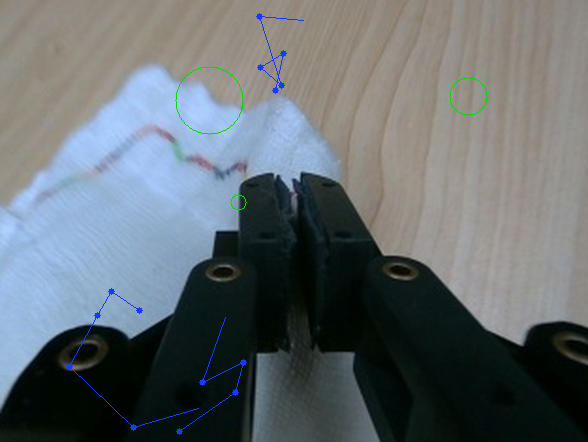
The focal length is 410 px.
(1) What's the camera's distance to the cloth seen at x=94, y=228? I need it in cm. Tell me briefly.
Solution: That's 16.7 cm.
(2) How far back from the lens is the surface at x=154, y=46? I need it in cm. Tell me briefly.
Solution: Depth: 21.5 cm.
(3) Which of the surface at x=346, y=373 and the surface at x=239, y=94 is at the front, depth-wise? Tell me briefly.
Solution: Should be the surface at x=346, y=373.
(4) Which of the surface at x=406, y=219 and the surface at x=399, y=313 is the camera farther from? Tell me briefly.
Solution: The more distant is the surface at x=406, y=219.
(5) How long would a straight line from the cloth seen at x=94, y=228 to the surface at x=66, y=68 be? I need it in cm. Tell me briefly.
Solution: Straight line: 10.4 cm.
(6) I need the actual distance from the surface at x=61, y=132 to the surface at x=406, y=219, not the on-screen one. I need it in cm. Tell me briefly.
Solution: Approximately 16.7 cm.
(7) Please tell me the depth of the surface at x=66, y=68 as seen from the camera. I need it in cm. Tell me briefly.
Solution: Approximately 21.1 cm.
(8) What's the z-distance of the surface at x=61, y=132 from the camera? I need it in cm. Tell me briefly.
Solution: 19.1 cm from the camera.
